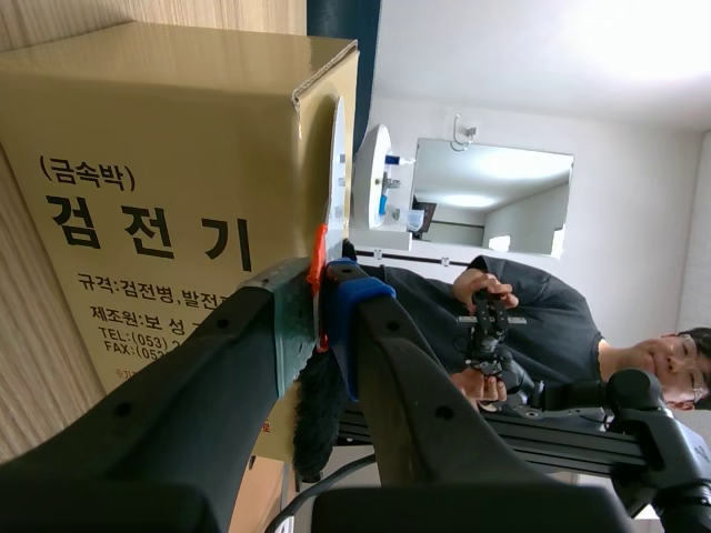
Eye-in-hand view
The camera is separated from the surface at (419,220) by two hundred sixty-seven centimetres.
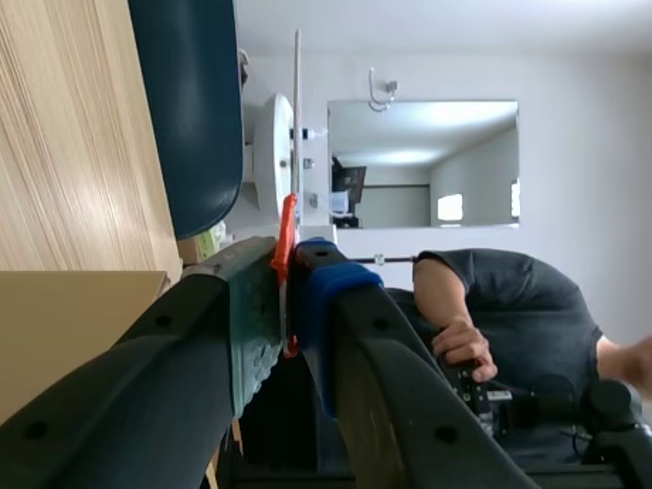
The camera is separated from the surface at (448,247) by two hundred seventy-three centimetres.
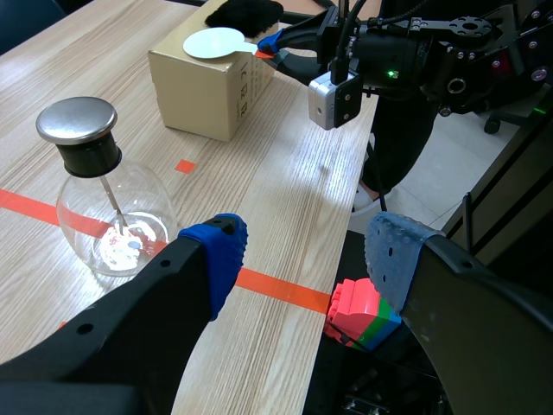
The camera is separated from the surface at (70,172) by twenty-four centimetres.
